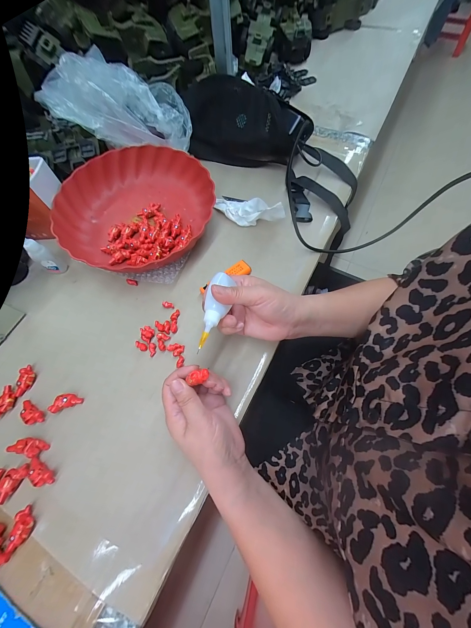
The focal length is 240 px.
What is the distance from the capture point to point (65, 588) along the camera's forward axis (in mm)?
230

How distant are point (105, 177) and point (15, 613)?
1.847 feet

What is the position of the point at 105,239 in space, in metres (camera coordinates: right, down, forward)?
(-0.221, -0.127, 0.406)

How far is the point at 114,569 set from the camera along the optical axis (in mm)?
236

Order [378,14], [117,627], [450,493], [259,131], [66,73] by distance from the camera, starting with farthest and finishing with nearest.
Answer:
[378,14], [259,131], [66,73], [117,627], [450,493]

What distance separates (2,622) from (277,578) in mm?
257

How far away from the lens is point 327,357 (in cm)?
41.3

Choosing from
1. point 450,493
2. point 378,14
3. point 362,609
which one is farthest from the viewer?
point 378,14

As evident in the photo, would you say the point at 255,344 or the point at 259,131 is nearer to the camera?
the point at 255,344

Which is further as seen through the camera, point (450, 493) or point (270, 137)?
point (270, 137)

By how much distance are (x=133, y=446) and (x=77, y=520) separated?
85 millimetres

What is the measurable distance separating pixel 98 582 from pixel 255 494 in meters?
0.18

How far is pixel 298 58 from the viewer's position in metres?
0.65

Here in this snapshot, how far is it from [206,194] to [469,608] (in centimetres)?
47.1

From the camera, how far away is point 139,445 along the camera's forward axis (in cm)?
27.8

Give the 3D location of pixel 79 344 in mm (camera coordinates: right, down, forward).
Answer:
(-218, 42, 333)

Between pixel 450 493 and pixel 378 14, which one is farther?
pixel 378 14

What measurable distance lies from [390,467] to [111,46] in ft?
2.77

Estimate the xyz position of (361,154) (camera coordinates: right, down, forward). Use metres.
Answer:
(0.253, -0.322, 0.481)

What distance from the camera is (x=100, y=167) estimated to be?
1.364 ft

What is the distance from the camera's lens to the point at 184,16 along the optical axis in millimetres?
568

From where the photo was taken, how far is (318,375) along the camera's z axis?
1.377ft

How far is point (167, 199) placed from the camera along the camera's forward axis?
17.11 inches
